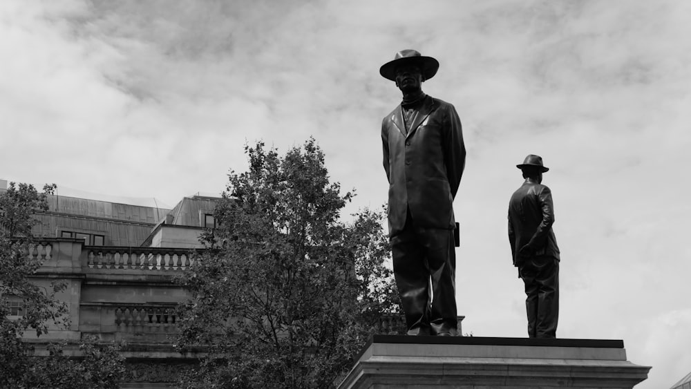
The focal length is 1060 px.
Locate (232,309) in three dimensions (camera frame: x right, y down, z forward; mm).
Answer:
(-2699, 2756, 25406)

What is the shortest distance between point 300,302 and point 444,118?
54.3 feet

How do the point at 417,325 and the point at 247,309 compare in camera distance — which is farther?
the point at 247,309

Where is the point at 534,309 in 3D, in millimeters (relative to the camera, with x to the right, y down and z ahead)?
(1792, 1094, 10086)

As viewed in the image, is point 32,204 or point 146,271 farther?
point 146,271

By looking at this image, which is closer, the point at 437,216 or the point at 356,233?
the point at 437,216

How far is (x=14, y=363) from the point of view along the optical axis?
22328 mm

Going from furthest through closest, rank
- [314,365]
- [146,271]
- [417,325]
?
[146,271] > [314,365] > [417,325]

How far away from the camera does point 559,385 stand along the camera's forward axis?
27.5ft

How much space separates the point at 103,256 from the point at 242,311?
917 cm

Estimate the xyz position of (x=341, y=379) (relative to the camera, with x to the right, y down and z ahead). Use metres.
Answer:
(-0.10, 4.25, 24.41)

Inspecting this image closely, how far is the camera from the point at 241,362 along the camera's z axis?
24594mm

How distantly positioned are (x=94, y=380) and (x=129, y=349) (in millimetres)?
6418

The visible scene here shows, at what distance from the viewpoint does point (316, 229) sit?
26484 millimetres

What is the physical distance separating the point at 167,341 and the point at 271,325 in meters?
6.19

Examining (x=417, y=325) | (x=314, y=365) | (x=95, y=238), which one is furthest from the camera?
(x=95, y=238)

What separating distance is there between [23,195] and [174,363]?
283 inches

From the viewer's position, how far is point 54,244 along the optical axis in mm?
31844

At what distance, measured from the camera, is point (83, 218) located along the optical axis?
4681cm

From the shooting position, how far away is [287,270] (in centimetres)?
2605

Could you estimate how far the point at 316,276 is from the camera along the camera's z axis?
83.8 feet

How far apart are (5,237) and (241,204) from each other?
6.04m

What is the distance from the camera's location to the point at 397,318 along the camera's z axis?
25703mm
